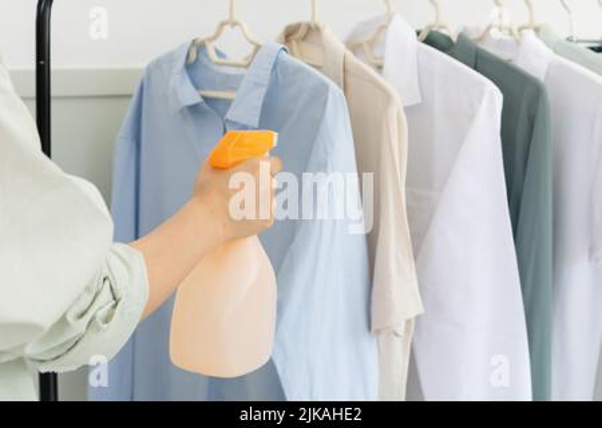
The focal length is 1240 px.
Of the white shirt seen at (458, 225) and the spray bottle, which is a longer way from the camera? white shirt
how wide the orange spray nozzle is? Use feet. Number only. 0.1
Measure the spray bottle for me, longest side. Use feet. Number only. 0.9
